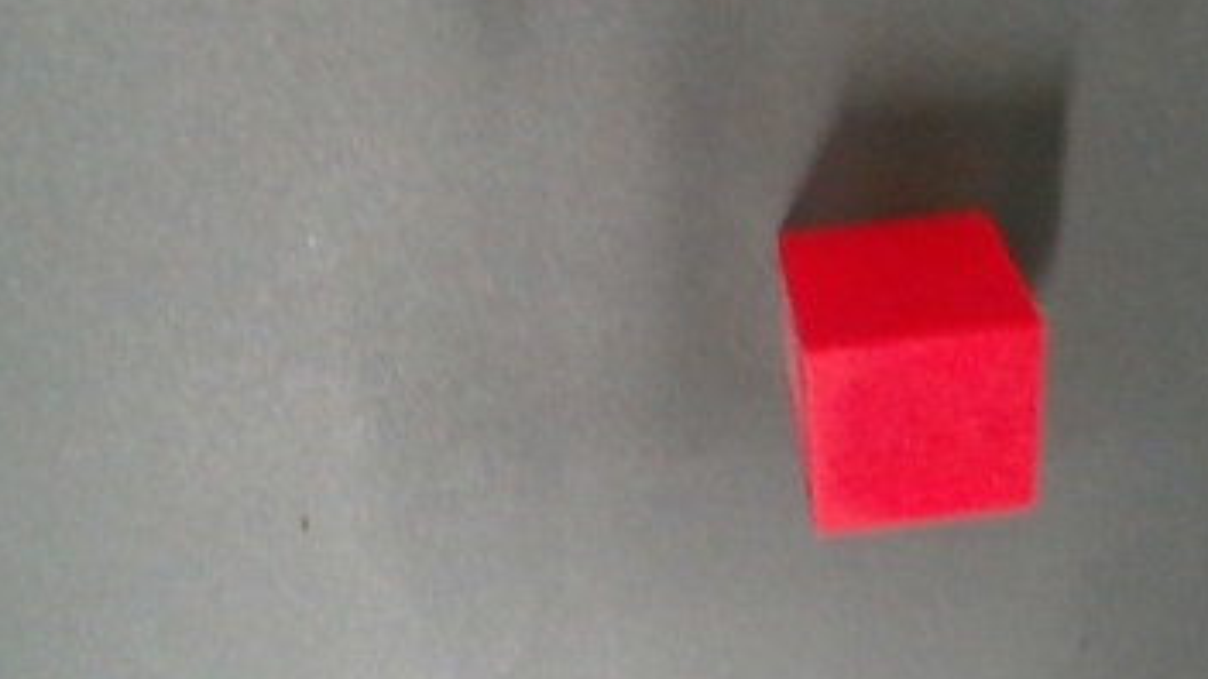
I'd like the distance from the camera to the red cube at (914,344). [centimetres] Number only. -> 18.9
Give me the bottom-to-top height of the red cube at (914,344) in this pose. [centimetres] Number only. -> 3.8
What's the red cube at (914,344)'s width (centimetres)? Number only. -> 3.6
